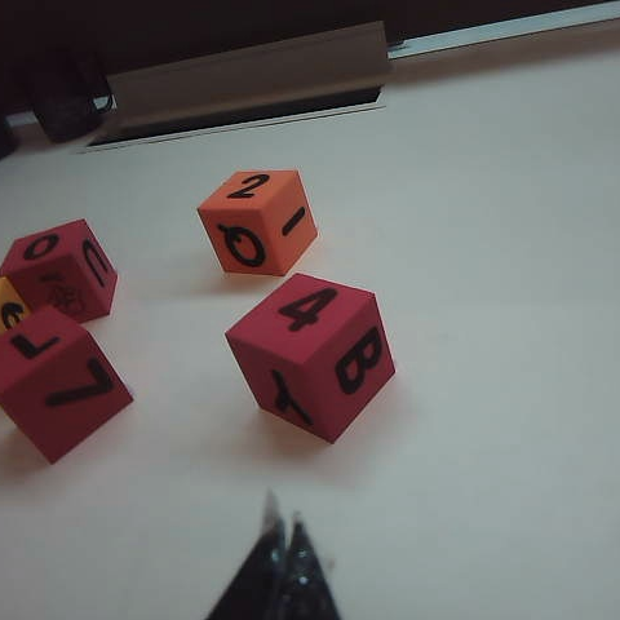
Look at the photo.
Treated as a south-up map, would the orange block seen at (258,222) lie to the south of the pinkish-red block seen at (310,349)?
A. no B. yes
B
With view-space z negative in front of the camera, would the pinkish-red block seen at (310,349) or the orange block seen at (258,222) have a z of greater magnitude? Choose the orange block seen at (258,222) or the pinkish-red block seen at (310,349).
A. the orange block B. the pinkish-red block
A
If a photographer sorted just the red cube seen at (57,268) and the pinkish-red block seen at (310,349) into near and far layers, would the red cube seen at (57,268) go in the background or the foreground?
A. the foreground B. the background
B
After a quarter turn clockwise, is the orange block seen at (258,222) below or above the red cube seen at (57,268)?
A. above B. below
B
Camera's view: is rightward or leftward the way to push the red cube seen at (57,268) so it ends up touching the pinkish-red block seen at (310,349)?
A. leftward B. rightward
B
